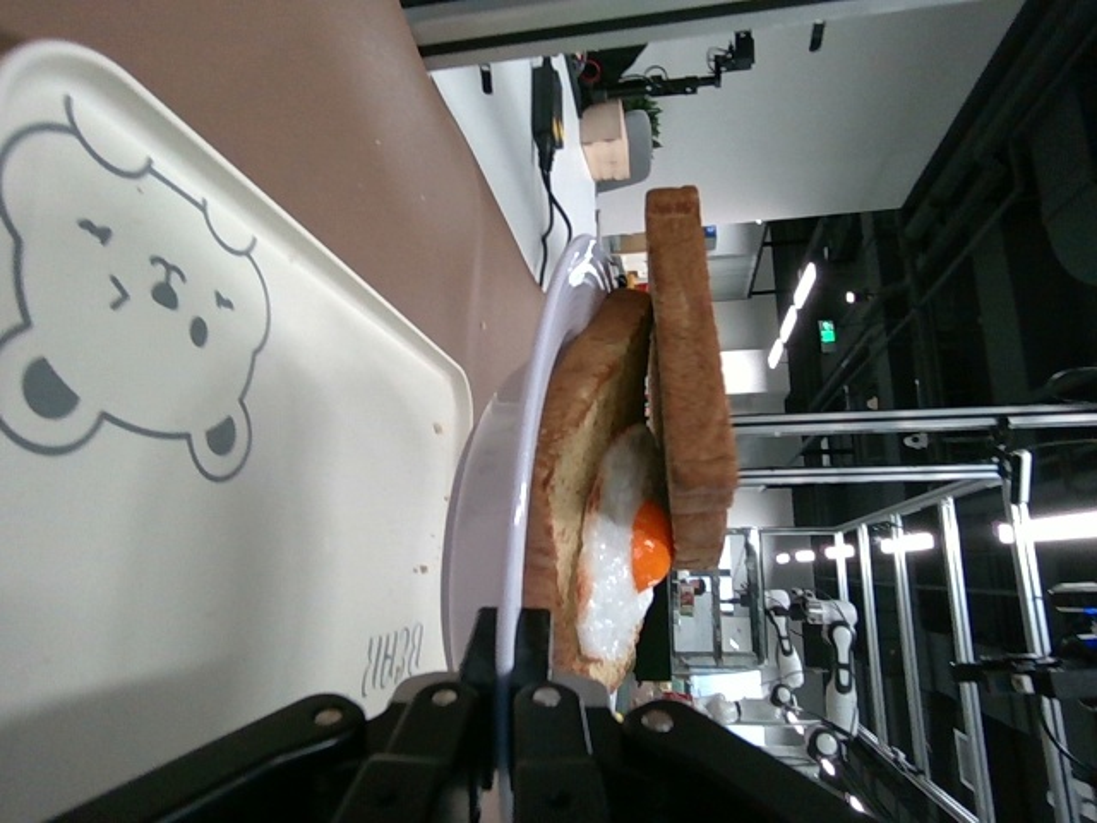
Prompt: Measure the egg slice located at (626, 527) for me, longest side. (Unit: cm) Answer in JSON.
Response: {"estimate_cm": 7.2}

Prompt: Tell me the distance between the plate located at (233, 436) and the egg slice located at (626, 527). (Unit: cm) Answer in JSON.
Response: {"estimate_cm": 15.4}

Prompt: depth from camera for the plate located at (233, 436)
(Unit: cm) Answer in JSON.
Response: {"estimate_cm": 25.1}

